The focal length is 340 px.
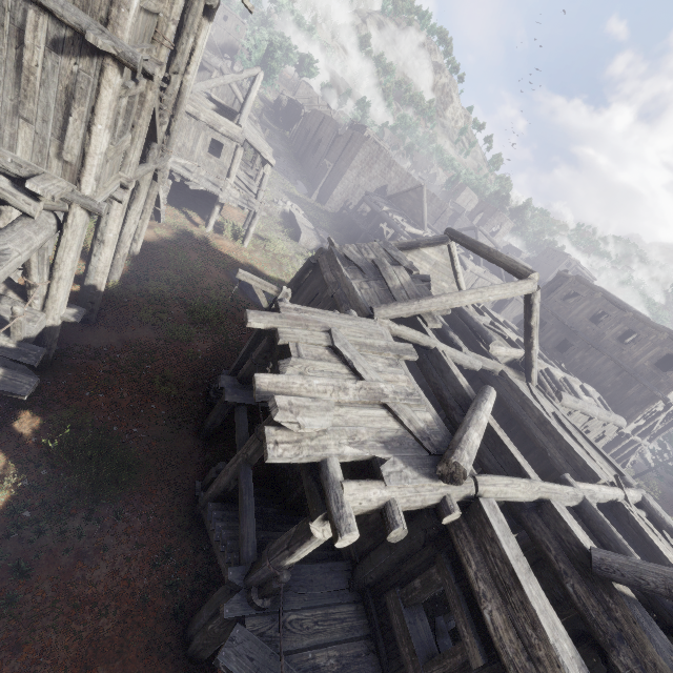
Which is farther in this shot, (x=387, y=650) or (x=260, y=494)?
(x=260, y=494)

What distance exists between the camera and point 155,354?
11297 millimetres

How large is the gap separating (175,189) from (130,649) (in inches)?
843

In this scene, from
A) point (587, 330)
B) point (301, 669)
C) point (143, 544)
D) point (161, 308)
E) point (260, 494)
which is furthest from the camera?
point (587, 330)

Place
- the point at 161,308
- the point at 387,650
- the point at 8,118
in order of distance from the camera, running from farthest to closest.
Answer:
the point at 161,308 > the point at 8,118 > the point at 387,650

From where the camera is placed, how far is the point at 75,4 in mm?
5484

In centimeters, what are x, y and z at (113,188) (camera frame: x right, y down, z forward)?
(-513, -339, 772)

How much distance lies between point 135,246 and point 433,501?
14846 mm

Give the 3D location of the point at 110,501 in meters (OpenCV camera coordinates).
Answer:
(-5.03, 3.67, 7.50)

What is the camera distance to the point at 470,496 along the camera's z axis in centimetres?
541

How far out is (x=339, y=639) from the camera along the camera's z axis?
5.59 meters

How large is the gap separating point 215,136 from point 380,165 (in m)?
26.5

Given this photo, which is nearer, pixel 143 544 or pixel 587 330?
pixel 143 544

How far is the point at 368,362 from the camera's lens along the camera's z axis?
7.11m

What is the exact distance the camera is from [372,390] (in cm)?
620

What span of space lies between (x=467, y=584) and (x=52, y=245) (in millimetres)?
15132

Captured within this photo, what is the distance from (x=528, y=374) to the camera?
13.0 m

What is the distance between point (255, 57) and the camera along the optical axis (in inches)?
2334

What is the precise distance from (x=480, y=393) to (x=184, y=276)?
515 inches

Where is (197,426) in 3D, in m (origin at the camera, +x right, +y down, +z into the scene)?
(-4.20, 2.71, 10.14)

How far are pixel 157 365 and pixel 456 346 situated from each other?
33.1 feet

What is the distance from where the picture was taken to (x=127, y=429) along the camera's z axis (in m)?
8.92

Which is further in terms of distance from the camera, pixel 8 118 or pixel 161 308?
pixel 161 308
